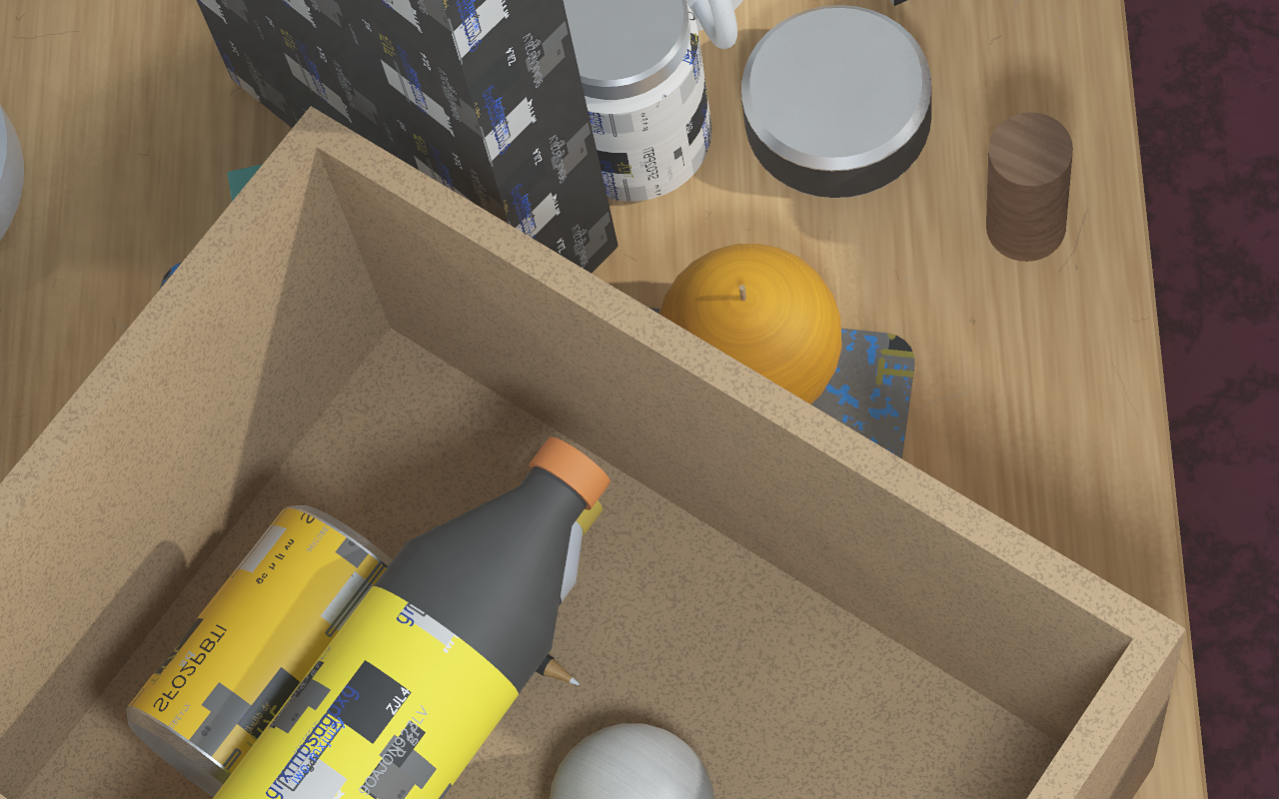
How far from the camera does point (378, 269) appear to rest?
4.007ft

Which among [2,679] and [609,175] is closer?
[2,679]

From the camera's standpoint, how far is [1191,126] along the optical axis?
7.052 feet

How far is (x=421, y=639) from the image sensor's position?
3.504ft

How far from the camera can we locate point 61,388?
129.4cm

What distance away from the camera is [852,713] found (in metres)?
1.192

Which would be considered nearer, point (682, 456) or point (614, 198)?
point (682, 456)

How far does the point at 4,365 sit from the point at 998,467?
0.450 m

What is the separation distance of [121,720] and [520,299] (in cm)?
26.3

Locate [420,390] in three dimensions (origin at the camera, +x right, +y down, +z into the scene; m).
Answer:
(-0.097, -0.004, 1.272)

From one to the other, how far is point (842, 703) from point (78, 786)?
32.4 cm

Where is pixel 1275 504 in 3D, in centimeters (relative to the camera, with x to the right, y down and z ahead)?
(44.8, 7.4, 202.2)

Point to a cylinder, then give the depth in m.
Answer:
(1028, 186), 1.209 m

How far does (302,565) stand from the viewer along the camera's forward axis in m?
1.126

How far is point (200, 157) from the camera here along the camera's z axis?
4.383 ft

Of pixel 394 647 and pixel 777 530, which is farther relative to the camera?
pixel 777 530

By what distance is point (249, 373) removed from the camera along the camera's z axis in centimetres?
118.8

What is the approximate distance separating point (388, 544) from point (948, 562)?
0.919 feet
